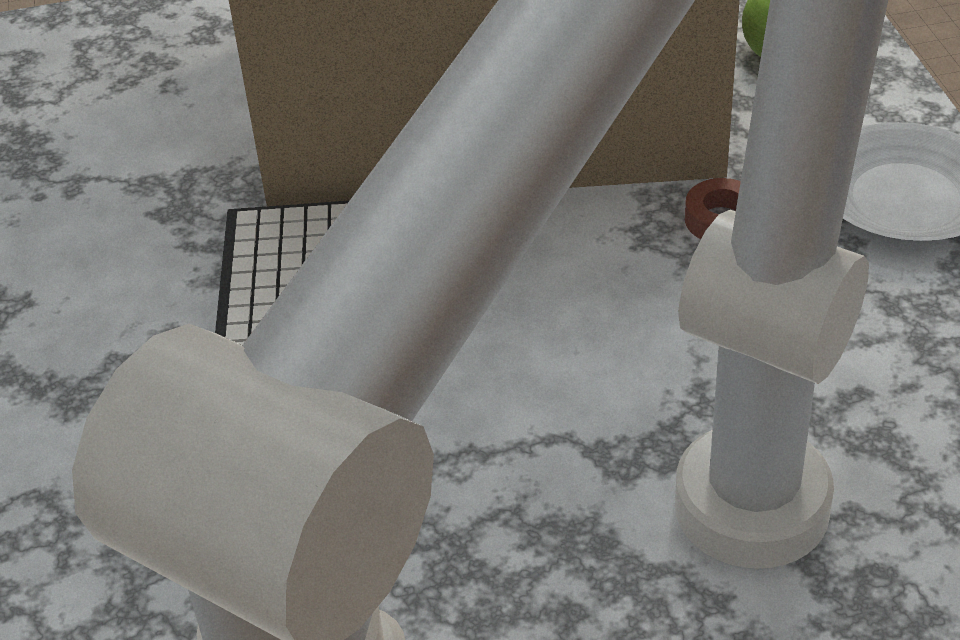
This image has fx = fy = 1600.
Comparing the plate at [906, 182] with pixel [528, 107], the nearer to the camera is pixel [528, 107].
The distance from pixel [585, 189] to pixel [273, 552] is 2.9 feet.
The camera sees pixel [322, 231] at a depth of 4.1 feet.
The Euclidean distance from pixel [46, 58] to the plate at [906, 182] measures 2.6 feet.
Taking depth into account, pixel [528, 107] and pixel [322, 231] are 2.4 feet apart.
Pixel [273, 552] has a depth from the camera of 1.5 feet.
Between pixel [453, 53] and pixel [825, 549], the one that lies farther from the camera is pixel [453, 53].
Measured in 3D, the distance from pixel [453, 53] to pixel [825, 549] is 1.5 feet.
